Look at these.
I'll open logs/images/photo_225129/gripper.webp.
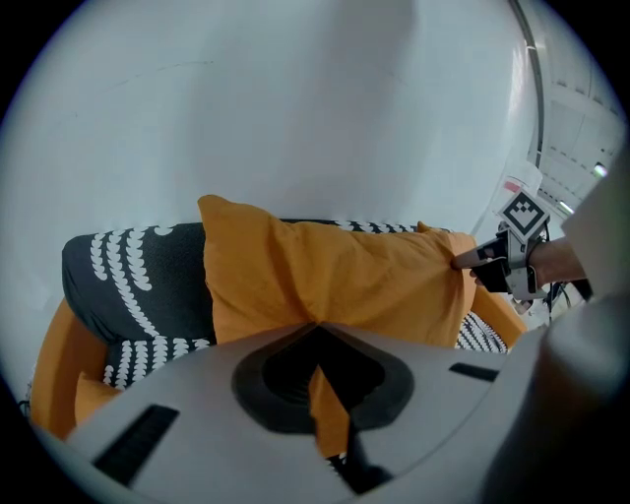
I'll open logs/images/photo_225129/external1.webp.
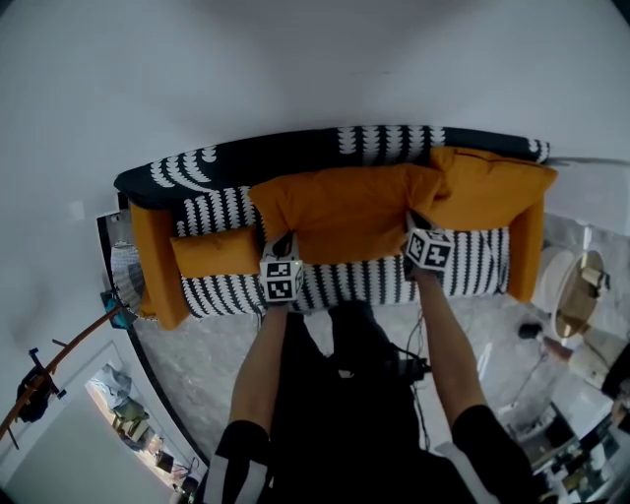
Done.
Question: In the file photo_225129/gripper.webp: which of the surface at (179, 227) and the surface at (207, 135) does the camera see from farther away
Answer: surface at (179, 227)

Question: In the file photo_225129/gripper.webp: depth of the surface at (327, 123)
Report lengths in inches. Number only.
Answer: 8.4

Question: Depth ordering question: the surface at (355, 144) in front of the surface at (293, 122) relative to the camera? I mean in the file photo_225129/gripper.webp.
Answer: no

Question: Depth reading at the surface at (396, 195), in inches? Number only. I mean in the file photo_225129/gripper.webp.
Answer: 14.2

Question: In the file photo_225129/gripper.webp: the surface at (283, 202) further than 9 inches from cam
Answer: yes

